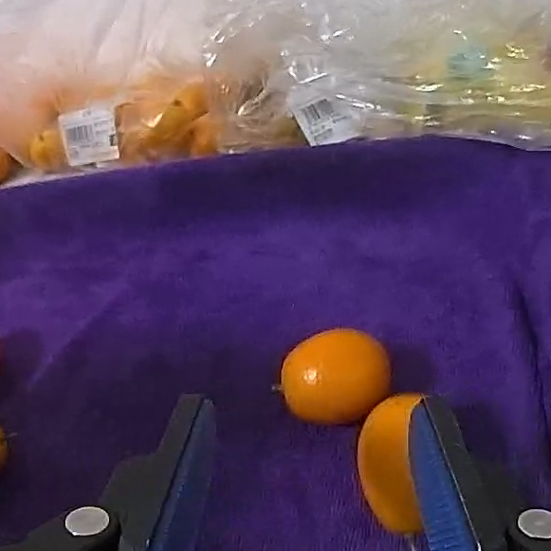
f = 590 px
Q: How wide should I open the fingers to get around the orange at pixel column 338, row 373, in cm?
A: ~3.6 cm
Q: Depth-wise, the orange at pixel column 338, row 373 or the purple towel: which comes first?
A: the orange
